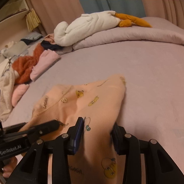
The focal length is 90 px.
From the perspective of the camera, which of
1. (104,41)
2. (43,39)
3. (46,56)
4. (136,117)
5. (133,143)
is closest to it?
(133,143)

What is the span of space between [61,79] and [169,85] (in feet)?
1.248

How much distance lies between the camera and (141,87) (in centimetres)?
19.0

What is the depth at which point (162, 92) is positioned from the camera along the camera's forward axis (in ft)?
0.519

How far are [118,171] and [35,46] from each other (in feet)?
3.458

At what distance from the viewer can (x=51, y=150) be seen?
61 millimetres

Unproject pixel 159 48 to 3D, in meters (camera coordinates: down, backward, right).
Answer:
(-0.220, -0.286, 0.319)

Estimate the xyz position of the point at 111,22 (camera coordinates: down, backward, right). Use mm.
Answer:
(-513, -481, 131)

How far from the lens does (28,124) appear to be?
12.0 centimetres

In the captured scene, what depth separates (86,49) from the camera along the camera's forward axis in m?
0.512

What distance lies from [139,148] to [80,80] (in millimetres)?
266

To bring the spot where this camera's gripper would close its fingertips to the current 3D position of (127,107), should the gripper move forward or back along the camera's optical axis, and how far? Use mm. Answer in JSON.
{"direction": "forward", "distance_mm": 46}

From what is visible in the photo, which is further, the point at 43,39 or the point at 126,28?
the point at 43,39

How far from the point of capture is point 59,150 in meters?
0.055

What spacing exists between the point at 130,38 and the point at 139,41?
2.29 inches

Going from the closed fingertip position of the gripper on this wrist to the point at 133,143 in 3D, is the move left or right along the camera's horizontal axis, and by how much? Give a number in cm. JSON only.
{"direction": "right", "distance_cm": 2.7}

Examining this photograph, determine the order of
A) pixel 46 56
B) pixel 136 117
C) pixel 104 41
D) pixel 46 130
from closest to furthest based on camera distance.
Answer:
1. pixel 46 130
2. pixel 136 117
3. pixel 104 41
4. pixel 46 56

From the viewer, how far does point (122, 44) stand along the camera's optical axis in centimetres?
40.0

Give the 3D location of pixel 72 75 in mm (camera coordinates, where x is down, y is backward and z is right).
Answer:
(-66, -343, -79)

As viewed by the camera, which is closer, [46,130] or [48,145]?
[48,145]

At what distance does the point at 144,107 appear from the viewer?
0.156 metres

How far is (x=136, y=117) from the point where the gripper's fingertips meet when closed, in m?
0.082

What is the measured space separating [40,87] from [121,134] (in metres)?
0.441

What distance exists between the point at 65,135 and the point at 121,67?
10.24 inches

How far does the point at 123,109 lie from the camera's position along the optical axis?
17.2cm

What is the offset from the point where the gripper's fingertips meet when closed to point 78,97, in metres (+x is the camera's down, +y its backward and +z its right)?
(-0.033, -0.064, -0.038)

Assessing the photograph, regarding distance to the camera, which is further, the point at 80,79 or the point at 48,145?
the point at 80,79
